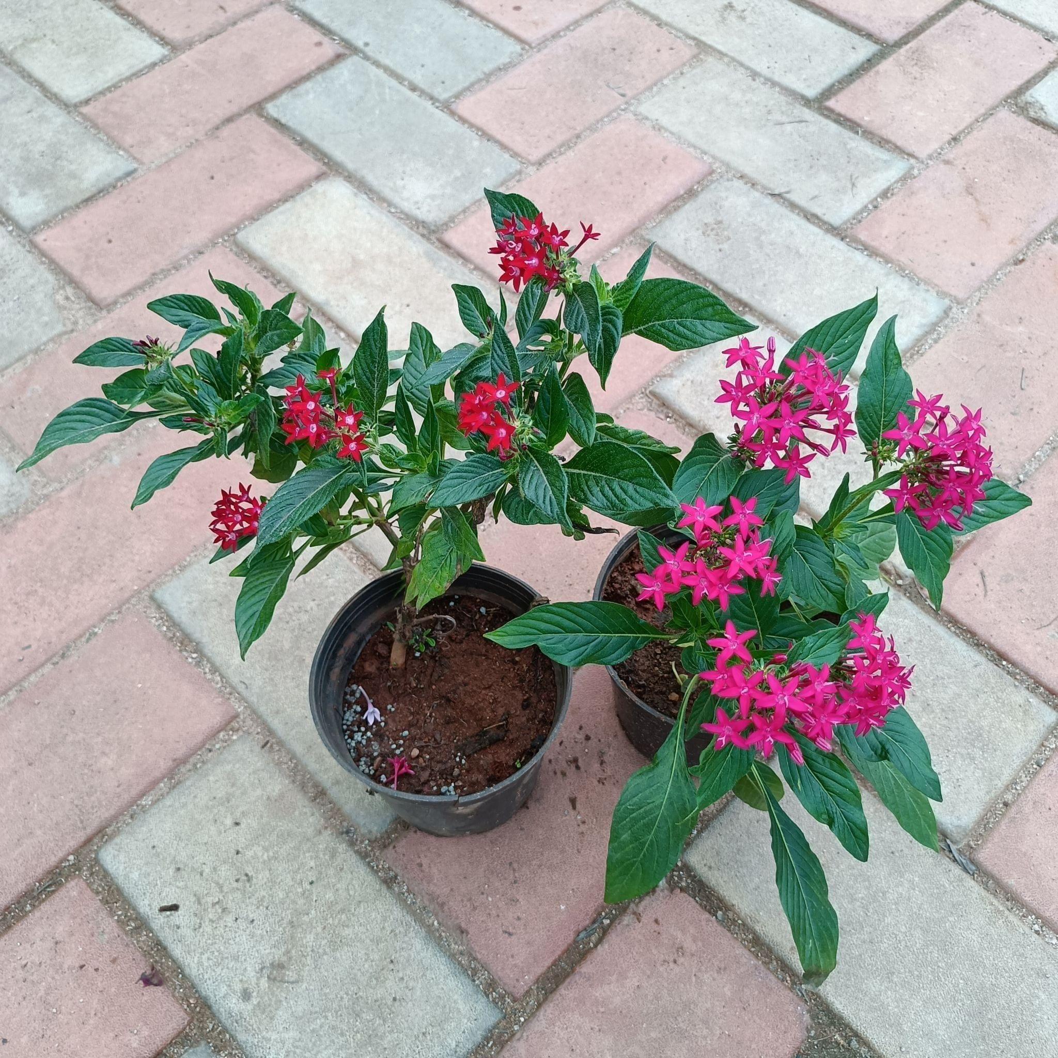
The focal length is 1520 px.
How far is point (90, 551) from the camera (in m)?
0.935
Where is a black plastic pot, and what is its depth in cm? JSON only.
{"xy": [343, 663], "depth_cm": 79.9}
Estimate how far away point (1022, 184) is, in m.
1.092
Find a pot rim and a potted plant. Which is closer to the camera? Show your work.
Pot rim: pixel (450, 797), depth ≈ 74.3 cm
Potted plant: pixel (411, 492), depth ≈ 65.1 cm
Compare the depths: 65.1 < 74.3
Answer: potted plant
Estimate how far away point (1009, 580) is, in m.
0.914
